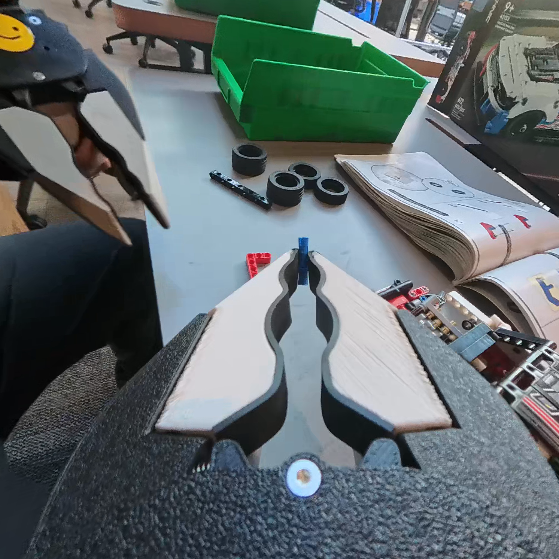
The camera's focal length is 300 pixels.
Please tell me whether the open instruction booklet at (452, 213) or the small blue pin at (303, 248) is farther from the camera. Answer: I think the open instruction booklet.
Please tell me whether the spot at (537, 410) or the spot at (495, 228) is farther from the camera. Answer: I think the spot at (495, 228).
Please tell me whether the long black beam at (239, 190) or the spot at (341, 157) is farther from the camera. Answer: I think the spot at (341, 157).
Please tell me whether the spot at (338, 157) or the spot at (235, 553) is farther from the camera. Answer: I think the spot at (338, 157).
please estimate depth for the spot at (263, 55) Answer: Roughly 53.9 cm.
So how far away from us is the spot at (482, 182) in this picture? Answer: Maybe 48.0 cm.
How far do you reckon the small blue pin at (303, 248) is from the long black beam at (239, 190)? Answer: Just about 23.7 cm.
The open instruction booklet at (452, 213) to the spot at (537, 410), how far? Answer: Somewhere around 23.4 cm.
